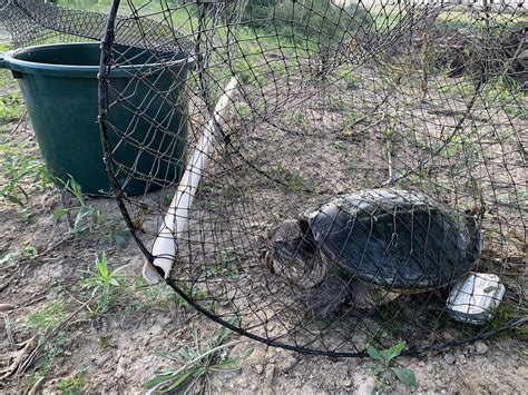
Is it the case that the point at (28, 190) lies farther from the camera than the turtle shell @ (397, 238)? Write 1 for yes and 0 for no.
1
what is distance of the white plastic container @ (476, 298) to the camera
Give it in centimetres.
123.7 centimetres
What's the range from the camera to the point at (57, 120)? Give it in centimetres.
149.0 centimetres
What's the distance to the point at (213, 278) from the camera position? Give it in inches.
52.6 inches
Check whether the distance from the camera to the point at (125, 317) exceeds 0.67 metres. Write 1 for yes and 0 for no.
1
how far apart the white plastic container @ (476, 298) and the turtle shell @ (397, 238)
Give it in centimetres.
17.8 centimetres
